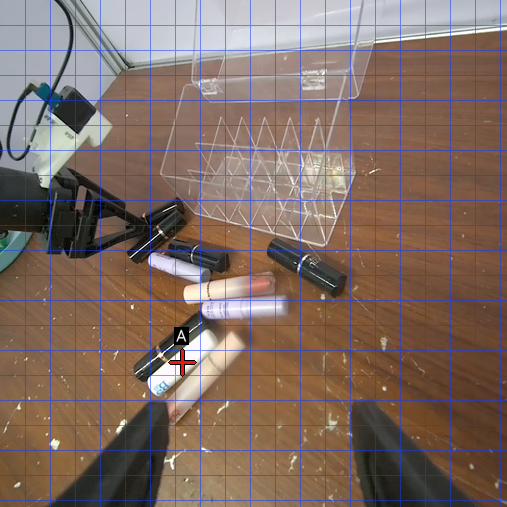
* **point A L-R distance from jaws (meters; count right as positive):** -0.06
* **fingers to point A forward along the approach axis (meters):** 0.13
